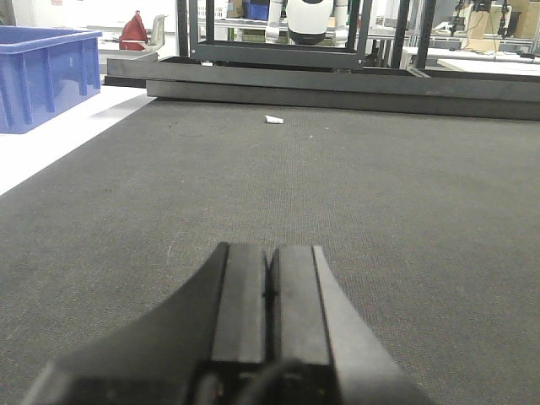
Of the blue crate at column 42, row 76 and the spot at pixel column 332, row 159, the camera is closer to the spot at pixel column 332, row 159.
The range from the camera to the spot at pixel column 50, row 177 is 539 mm.
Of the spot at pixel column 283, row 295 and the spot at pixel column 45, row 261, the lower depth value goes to the spot at pixel column 283, row 295.
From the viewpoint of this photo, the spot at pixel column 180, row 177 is 551 mm away.
